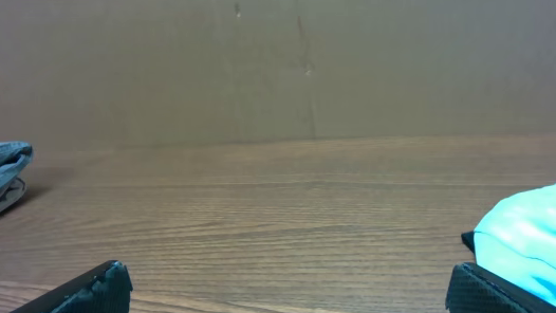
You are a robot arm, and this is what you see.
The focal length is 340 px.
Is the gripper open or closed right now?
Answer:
It is open.
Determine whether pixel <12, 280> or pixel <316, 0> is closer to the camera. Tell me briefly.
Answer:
Pixel <12, 280>, I think.
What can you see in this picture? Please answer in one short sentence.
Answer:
A wooden surface with a bright turquoise cloth, a bluish-grey cloth, a plain greyish-brown wall and two dark gripper fingers.
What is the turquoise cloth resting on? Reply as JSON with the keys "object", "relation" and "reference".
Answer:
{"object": "turquoise cloth", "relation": "on", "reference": "wooden surface"}
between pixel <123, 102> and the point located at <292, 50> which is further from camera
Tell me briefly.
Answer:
Probably pixel <123, 102>.
